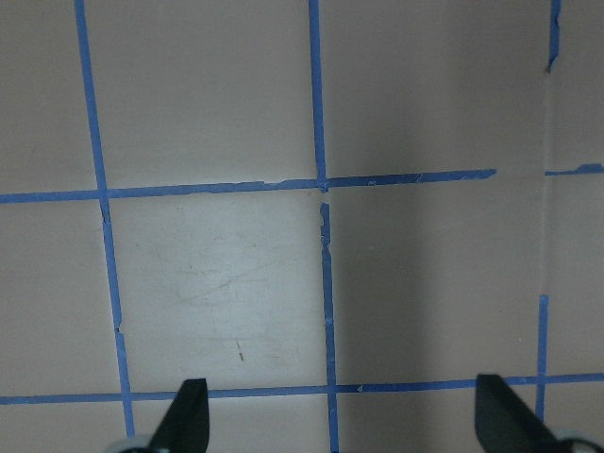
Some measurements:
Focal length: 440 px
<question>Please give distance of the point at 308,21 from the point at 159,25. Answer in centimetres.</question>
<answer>I get 15.4 centimetres.</answer>
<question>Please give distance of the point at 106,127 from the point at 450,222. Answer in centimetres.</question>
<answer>I get 38.5 centimetres.</answer>
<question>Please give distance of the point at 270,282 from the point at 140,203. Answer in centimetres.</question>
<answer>I get 16.7 centimetres.</answer>
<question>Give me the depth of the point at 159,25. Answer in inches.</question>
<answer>Approximately 17.7 inches.</answer>
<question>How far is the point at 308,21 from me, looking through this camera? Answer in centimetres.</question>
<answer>Looks like 44.7 centimetres.</answer>
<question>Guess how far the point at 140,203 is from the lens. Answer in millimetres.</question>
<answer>The camera is 478 millimetres from the point at 140,203.</answer>
